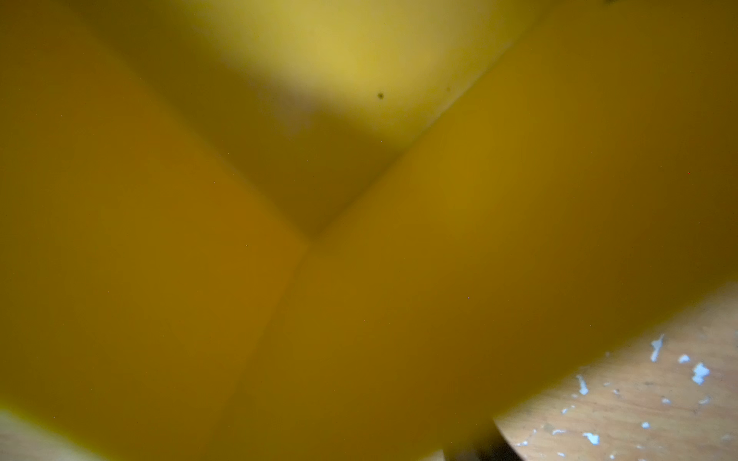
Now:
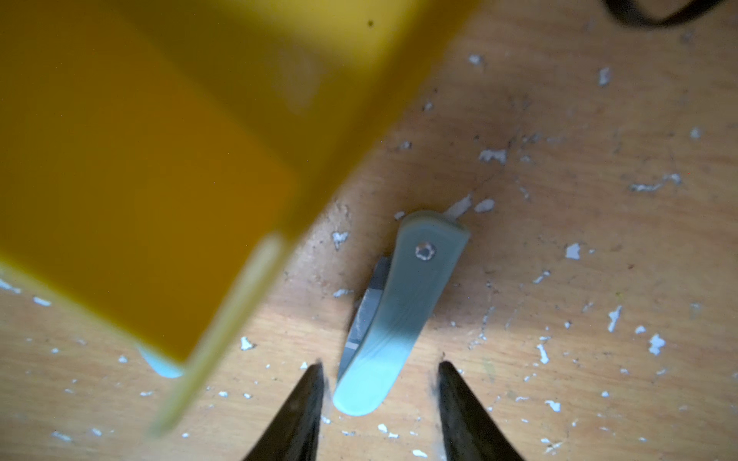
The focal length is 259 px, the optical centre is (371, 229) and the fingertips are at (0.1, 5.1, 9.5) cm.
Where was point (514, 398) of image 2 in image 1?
[551, 431]
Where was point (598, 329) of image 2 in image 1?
[641, 358]
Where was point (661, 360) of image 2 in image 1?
[704, 390]
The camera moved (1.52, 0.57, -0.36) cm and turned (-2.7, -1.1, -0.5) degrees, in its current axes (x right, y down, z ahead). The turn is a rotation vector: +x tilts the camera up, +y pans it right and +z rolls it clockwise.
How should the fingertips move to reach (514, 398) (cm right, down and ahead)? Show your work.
In image 1: (551, 431)
Lens distortion: small
Corrected for the turn = (551, 431) rotated by (2.7, 1.1, 0.5) degrees = (550, 416)
Shift in x = 550 - 514 = 36 px
Pixels from centre = 550 - 371 = 179 px
Depth = (focal length * move right - pixels from centre * move ahead) / shift = (259 * 1.52 - 179 * (-0.36)) / 36 = (393.68 - (-64.44)) / 36 = 458.12 / 36 = 12.7 cm
Right of the camera ≈ 7.0 cm
Down from the camera ≈ 7.8 cm
From the fingertips = (right, down, depth) - fingertips = (7.0, 7.8, 12.7) - (0.1, 5.1, 9.5) = (6.9, 2.7, 3.2) cm
Between the fingers? no
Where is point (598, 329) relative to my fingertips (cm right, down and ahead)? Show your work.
In image 1: (641, 358)
Lens distortion: small
Corrected for the turn = (641, 358) rotated by (2.7, 1.1, 0.5) degrees = (644, 348)
Shift in x = 644 - 598 = 46 px
Pixels from centre = 644 - 371 = 273 px
Depth = (focal length * move right - pixels from centre * move ahead) / shift = (259 * 1.52 - 273 * (-0.36)) / 46 = (393.68 - (-98.28)) / 46 = 491.96 / 46 = 10.7 cm
Right of the camera ≈ 9.4 cm
Down from the camera ≈ 3.9 cm
From the fingertips = (right, down, depth) - fingertips = (9.4, 3.9, 10.7) - (0.1, 5.1, 9.5) = (9.3, -1.2, 1.2) cm
Between the fingers? no
